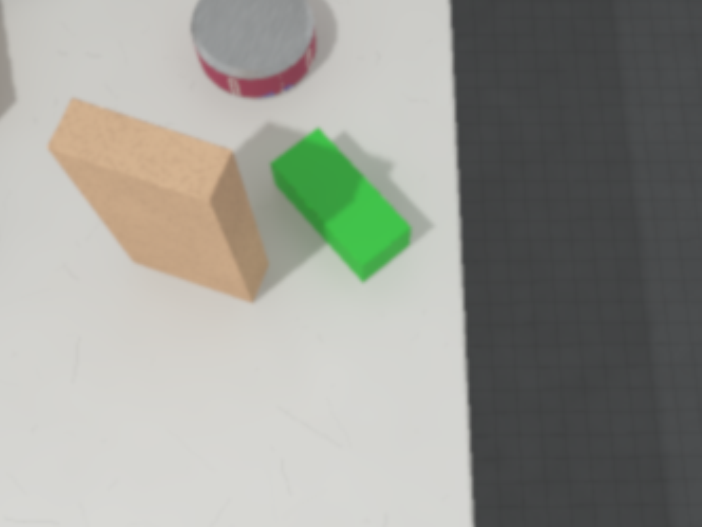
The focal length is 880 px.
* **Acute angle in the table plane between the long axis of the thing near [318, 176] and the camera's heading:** 37 deg
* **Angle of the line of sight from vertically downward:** 20 deg
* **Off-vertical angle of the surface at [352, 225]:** 90 deg
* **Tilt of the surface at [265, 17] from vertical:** 90 deg
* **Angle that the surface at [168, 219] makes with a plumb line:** 0 deg
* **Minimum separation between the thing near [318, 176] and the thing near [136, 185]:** 3.9 centimetres
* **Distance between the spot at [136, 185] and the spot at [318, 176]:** 15.8 centimetres
